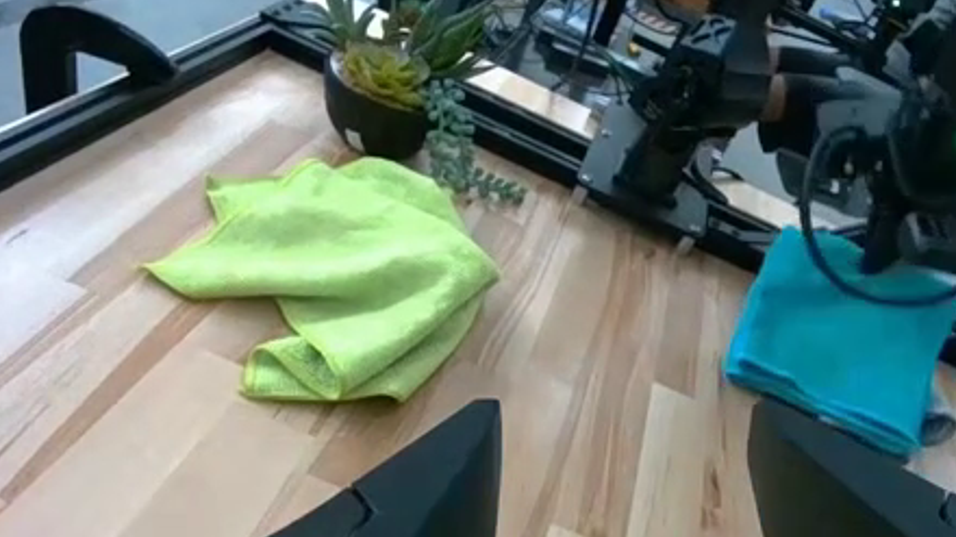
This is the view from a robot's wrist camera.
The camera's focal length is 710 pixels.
### Does the end effector need a leftward or rightward shift to align with the green towel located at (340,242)?
Left.

### Please estimate how far the green towel lies ahead of the gripper tips along its pointing axis. Roughly is fine.
~0.34m.

